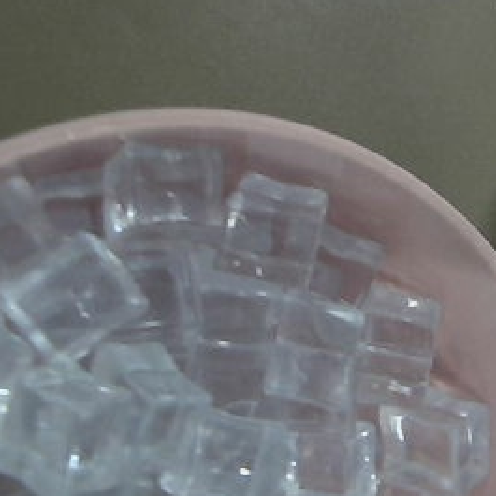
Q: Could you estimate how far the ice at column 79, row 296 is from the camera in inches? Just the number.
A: 7.6
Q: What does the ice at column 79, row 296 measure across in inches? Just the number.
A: 1.0
